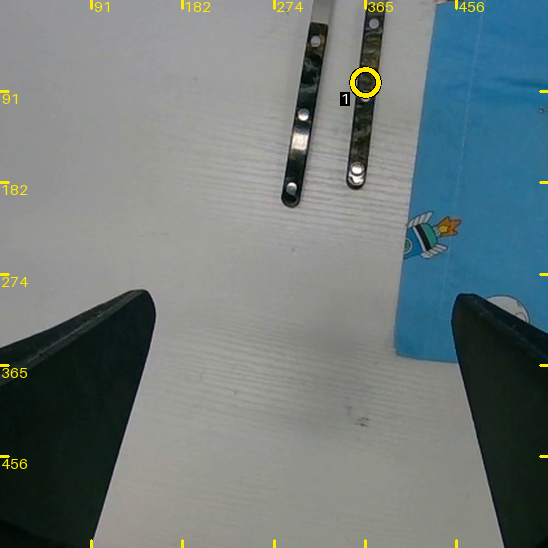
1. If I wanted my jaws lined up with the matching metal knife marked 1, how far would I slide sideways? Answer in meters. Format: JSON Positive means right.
{"right_m": 0.032}
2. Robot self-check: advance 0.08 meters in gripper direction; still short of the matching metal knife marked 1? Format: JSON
{"answer": true}
